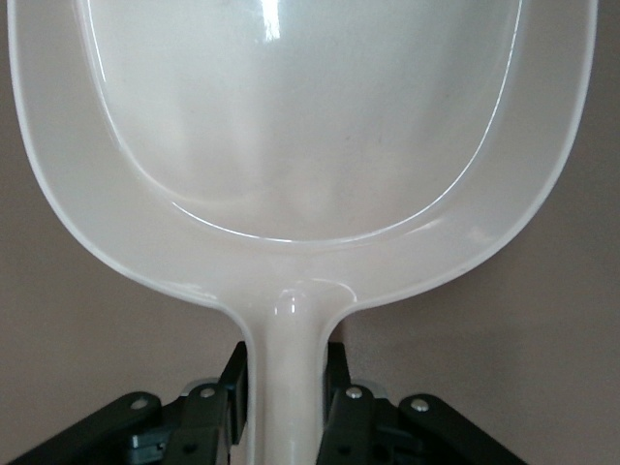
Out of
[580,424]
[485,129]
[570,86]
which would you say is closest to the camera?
[570,86]

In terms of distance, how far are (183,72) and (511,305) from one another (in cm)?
20.6

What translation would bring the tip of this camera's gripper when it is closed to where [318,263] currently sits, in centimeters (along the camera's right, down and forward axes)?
(1.3, -5.0, 0.9)

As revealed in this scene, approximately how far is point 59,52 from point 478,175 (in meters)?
0.194

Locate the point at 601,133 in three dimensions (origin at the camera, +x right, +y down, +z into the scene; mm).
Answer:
(139, -50, 180)

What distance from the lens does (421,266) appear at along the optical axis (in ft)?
0.497

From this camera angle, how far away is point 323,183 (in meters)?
0.190

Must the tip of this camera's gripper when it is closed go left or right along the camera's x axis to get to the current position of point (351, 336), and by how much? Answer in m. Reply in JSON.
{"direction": "right", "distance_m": 0.031}

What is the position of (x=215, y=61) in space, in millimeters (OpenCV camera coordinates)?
(-48, -85, 182)

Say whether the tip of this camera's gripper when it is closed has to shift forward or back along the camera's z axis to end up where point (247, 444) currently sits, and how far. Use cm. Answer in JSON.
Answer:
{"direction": "back", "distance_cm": 2.2}

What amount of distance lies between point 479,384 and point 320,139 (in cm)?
15.7

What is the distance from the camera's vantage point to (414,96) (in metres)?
0.180

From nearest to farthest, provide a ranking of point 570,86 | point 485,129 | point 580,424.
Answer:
point 570,86 < point 485,129 < point 580,424

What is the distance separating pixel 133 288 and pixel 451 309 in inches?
6.89

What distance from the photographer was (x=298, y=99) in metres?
0.184

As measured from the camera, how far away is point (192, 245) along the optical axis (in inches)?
6.80

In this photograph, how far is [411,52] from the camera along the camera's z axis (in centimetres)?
17.6

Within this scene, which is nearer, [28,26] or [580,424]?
[28,26]

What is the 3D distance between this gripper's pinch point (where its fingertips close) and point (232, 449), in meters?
0.091

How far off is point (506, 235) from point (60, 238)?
0.222m

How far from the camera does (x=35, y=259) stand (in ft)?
0.687

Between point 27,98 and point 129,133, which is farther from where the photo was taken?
point 129,133

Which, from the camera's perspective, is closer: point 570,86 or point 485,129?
point 570,86

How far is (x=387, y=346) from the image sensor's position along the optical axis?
0.674 feet

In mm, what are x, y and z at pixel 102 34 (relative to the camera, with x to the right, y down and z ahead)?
(-101, -97, 178)

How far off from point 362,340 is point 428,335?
3.6 cm

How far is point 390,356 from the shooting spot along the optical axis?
0.676 feet
